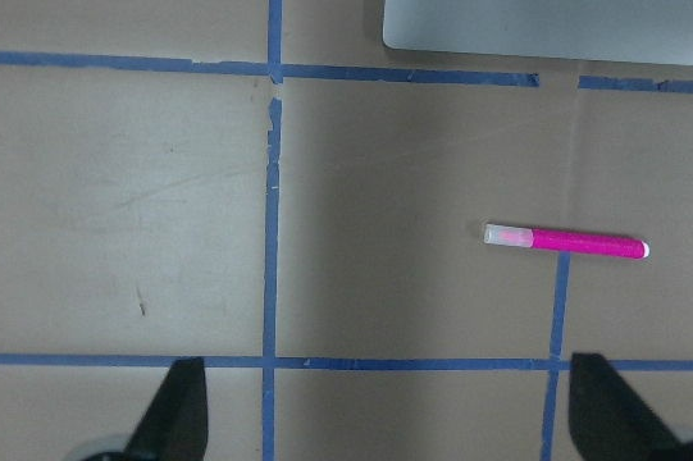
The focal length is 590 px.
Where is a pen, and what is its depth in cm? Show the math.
Location: (566, 242)
Edges: (483, 233), (650, 250)
Size in the image = √((650 − 483)² + (250 − 233)²) = 168 px
Physical size ≈ 13.6 cm
Distance from the camera = focal length × physical size ÷ size in the image = 590 × 13.6 ÷ 168 = 47.8 cm
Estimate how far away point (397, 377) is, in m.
0.500
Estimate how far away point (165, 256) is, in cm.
47.5
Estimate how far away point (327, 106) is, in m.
0.460
